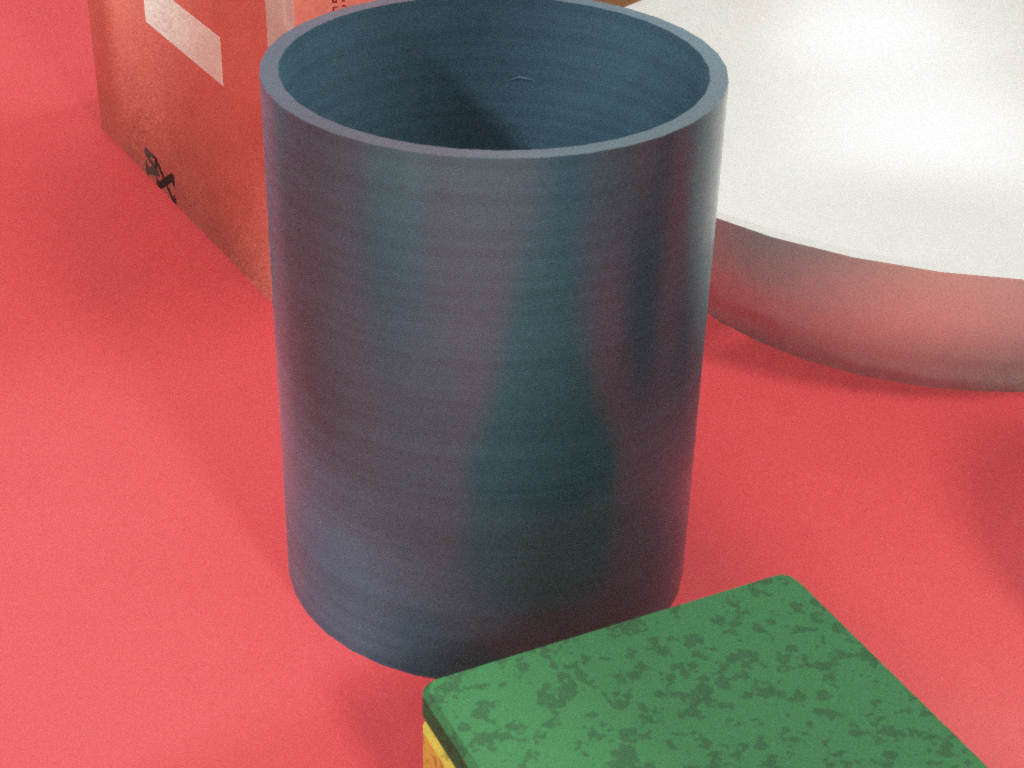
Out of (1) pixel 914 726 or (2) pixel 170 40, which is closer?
(1) pixel 914 726

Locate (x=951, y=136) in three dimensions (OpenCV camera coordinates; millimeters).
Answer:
(124, -70, 474)

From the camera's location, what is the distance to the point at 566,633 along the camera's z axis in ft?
0.961

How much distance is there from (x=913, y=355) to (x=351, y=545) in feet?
0.406

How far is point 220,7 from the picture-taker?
0.391 metres

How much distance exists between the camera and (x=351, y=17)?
0.297m

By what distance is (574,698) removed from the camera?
0.828ft

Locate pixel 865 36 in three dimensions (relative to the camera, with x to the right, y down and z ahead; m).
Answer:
(0.102, -0.100, 0.481)

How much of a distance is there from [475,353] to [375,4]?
3.06 inches

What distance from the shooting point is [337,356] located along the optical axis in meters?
0.271

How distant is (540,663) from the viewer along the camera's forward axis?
25.9cm

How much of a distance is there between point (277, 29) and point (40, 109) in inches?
7.06

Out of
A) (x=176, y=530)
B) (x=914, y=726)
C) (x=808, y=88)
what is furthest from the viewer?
(x=808, y=88)

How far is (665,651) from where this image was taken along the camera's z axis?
0.860 feet

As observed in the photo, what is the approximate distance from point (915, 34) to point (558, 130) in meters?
0.202

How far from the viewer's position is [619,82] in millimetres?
307

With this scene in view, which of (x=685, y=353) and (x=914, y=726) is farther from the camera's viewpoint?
(x=685, y=353)
